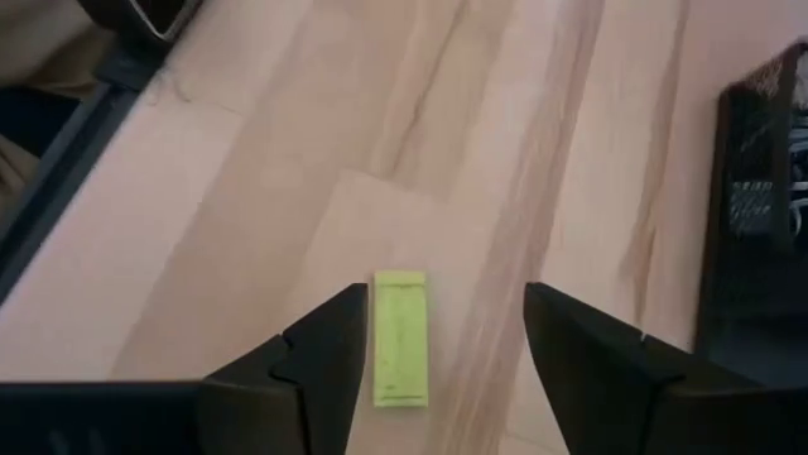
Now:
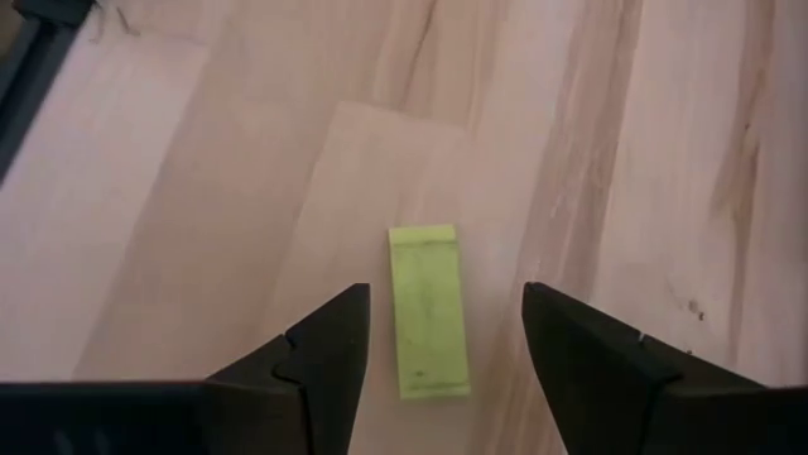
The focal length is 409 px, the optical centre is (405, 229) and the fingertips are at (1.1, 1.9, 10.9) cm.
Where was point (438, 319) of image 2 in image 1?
[408, 346]
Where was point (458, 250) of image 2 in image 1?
[427, 293]
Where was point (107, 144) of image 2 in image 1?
[154, 188]
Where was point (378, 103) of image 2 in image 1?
[373, 173]
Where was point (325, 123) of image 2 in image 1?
[331, 185]
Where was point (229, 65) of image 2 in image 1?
[259, 132]
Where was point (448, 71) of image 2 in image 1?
[429, 154]
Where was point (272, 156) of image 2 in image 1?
[286, 208]
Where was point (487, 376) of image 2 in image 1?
[443, 393]
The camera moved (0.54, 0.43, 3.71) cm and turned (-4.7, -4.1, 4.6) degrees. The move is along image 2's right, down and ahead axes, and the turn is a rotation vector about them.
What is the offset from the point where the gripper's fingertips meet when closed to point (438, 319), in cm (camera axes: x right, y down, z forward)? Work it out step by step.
Same point in image 1: (408, 346)
Lens distortion: small
Without the rotation = (408, 346) rotated by (4.7, 4.1, -4.6) degrees = (445, 309)
Parallax in y = 309 - 319 = -10 px
Pixels from centre = 309 - 229 = 80 px
Depth = (focal length * move down - pixels from centre * move ahead) / parallax = (409 * 0.43 - 80 * 3.71) / (-10) = (175.87 - 296.8) / (-10) = -120.93 / (-10) = 12.1 cm
Right of the camera = (x - centre x) * depth / focal length = (438 - 405) * 12.1 / 409 = 1.0 cm
Down from the camera = (y - centre y) * depth / focal length = (319 - 229) * 12.1 / 409 = 2.7 cm
Offset = (right, down, depth) - fingertips = (1.0, 2.7, 12.1) - (1.1, 1.9, 10.9) = (-0.1, 0.8, 1.2) cm
Would closing now pinch that exact spot? maybe
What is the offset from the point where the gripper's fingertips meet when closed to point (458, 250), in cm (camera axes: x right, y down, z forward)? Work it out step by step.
Same point in image 1: (427, 293)
Lens distortion: small
Without the rotation = (427, 293) rotated by (4.7, 4.1, -4.6) degrees = (460, 256)
Parallax in y = 256 - 250 = 6 px, too small to triangulate
Estimated depth ≈ 12.5 cm
Right of the camera = (x - centre x) * depth / focal length = (458 - 405) * 12.5 / 409 = 1.6 cm
Down from the camera = (y - centre y) * depth / focal length = (250 - 229) * 12.5 / 409 = 0.6 cm
Offset = (right, down, depth) - fingertips = (1.6, 0.6, 12.5) - (1.1, 1.9, 10.9) = (0.5, -1.3, 1.6) cm
Would closing now pinch that exact spot? no
